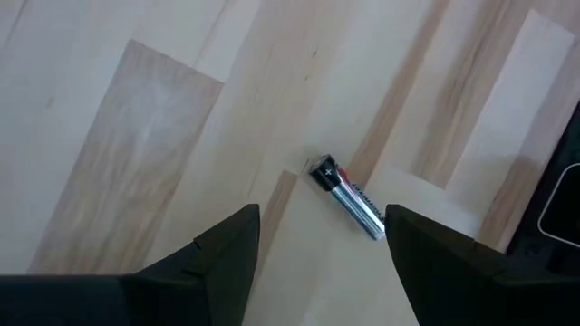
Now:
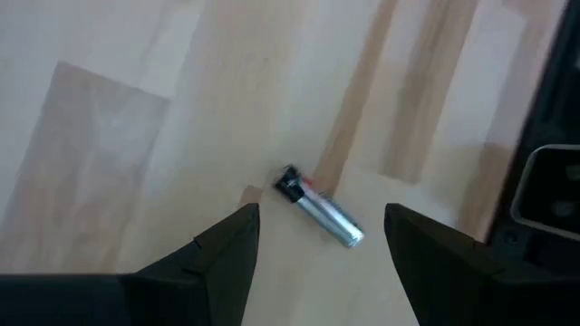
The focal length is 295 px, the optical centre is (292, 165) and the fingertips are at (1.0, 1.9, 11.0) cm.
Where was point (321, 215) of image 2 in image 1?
[352, 206]
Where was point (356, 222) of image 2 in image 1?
[382, 216]
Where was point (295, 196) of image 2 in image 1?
[330, 185]
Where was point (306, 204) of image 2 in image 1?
[339, 193]
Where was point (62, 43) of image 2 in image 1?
[135, 23]
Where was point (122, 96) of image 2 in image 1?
[181, 76]
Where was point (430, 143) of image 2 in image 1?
[463, 151]
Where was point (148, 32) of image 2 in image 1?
[210, 18]
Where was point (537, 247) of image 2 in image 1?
[558, 262]
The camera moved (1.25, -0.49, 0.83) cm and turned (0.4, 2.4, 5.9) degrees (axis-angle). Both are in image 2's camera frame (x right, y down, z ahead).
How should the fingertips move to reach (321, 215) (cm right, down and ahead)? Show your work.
In image 1: (352, 206)
Lens distortion: small
Corrected for the turn = (352, 206) rotated by (-0.4, -2.4, -5.9) degrees = (343, 202)
Disparity in x = 343 − 321 = 22 px
Pixels from centre = 343 − 292 = 51 px
Depth = (focal length × move right − pixels from centre × move ahead) ÷ disparity = (295 × 1.25 − 51 × 0.83) ÷ 22 = (368.75 − 42.33) ÷ 22 = 326.42 ÷ 22 = 14.8 cm
Right of the camera = (x − centre x) × depth ÷ focal length = (321 − 292) × 14.8 ÷ 295 = 1.5 cm
Down from the camera = (y − centre y) × depth ÷ focal length = (215 − 165) × 14.8 ÷ 295 = 2.5 cm
From the fingertips = (right, down, depth) − fingertips = (1.5, 2.5, 14.8) − (1.0, 1.9, 11.0) = (0.5, 0.6, 3.8) cm
Between the fingers? no
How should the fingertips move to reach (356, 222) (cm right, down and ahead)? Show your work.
In image 1: (382, 216)
Lens distortion: small
Corrected for the turn = (382, 216) rotated by (-0.4, -2.4, -5.9) degrees = (374, 209)
Disparity in x = 374 − 356 = 18 px
Pixels from centre = 374 − 292 = 82 px
Depth = (focal length × move right − pixels from centre × move ahead) ÷ disparity = (295 × 1.25 − 82 × 0.83) ÷ 18 = (368.75 − 68.06) ÷ 18 = 300.69 ÷ 18 = 16.7 cm
Right of the camera = (x − centre x) × depth ÷ focal length = (356 − 292) × 16.7 ÷ 295 = 3.6 cm
Down from the camera = (y − centre y) × depth ÷ focal length = (222 − 165) × 16.7 ÷ 295 = 3.2 cm
From the fingertips = (right, down, depth) − fingertips = (3.6, 3.2, 16.7) − (1.0, 1.9, 11.0) = (2.6, 1.3, 5.7) cm
Between the fingers? no
